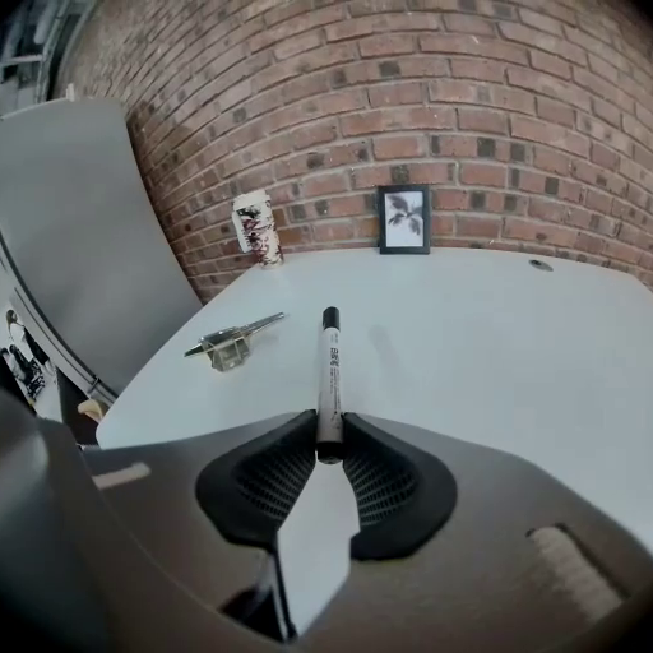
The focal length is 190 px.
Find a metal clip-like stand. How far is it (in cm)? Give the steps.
Position in the image: (234, 341)
Opposite edges: (232, 326), (243, 362)
Apparent span = √((243 - 232)² + (362 - 326)²) = 38 px
True span ≈ 4.8 cm
Distance = focal length · true span / apparent span = 190 · 4.8 / 38 = 24.0 cm
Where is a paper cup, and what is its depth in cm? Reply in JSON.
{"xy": [255, 227], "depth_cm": 39.2}
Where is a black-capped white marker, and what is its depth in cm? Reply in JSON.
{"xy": [328, 371], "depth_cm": 12.7}
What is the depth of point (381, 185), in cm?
35.7
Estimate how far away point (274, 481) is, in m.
0.071
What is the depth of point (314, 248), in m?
0.509
